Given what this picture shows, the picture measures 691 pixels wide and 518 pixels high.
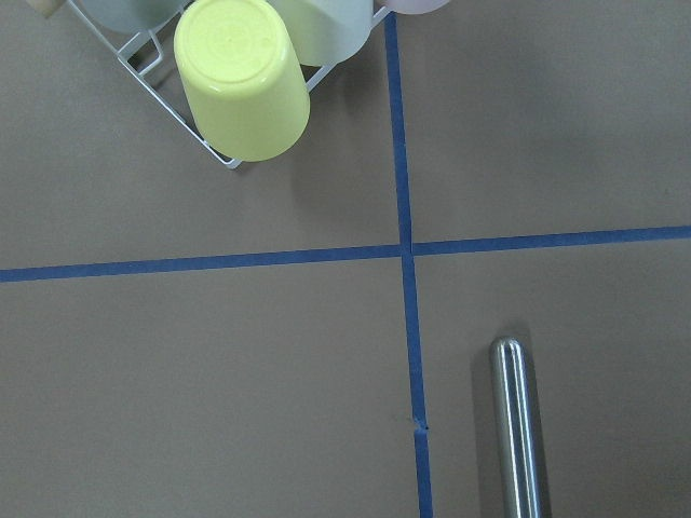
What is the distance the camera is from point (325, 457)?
14.98 inches

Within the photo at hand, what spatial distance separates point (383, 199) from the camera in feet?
1.296

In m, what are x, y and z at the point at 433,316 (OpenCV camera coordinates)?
(0.067, 0.042, 0.387)

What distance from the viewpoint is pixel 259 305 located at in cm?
39.1

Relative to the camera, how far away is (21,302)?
398 mm

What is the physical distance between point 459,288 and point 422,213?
0.214 ft

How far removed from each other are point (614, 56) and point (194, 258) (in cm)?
37.0

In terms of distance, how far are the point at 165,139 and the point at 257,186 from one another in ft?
0.276

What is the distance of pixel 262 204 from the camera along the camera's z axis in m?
0.398

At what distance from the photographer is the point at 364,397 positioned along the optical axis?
38.3 cm

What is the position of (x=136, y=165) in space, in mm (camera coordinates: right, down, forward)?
(-168, -77, 404)

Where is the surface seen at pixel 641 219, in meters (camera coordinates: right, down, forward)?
(0.228, -0.033, 0.387)

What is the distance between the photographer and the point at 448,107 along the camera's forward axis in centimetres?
39.9

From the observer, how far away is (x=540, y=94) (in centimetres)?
39.8

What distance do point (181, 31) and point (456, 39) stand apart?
24.2 cm

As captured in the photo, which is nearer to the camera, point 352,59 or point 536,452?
point 536,452

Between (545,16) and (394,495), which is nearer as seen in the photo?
(394,495)

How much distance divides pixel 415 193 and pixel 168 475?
0.946ft

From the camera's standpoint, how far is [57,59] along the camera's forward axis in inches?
16.27

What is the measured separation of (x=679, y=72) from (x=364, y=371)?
0.343 m

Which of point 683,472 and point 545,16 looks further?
point 545,16
